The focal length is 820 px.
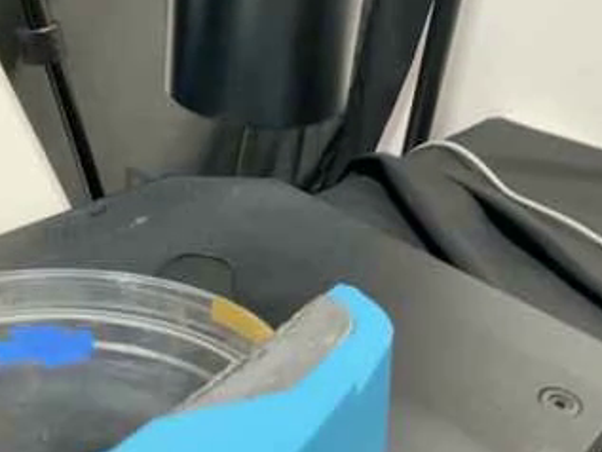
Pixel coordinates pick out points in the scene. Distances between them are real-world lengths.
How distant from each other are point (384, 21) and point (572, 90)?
0.251 m

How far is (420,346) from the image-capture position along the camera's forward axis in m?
0.264

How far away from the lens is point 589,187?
82.8 centimetres

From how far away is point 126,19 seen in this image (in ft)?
3.421

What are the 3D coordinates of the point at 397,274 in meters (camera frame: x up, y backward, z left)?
(-0.018, -0.299, -0.035)

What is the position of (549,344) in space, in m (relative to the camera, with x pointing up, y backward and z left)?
(-0.039, -0.271, -0.082)

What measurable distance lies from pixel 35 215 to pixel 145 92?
2.703 ft

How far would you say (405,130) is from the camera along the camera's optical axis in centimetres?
106.7

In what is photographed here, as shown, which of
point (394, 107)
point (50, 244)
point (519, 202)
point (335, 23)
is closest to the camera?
point (335, 23)

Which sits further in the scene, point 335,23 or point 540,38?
point 540,38

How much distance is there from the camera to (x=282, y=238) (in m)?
0.312

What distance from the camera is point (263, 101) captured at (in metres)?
0.199

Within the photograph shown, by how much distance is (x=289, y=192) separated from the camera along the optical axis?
0.343 m

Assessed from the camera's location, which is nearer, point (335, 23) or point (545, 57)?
point (335, 23)

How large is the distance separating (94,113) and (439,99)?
44.0cm

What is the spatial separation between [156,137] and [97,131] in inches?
3.54

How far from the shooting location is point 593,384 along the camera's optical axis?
0.834ft

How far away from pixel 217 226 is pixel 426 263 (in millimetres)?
80

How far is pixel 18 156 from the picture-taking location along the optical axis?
1.017 feet

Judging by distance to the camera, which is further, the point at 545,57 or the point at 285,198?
the point at 545,57

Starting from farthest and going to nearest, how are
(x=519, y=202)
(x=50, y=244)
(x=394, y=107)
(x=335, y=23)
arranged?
(x=394, y=107), (x=519, y=202), (x=50, y=244), (x=335, y=23)

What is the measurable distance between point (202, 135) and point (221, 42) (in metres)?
1.017

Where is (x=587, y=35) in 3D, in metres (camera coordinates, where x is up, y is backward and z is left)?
(0.206, -0.887, -0.309)
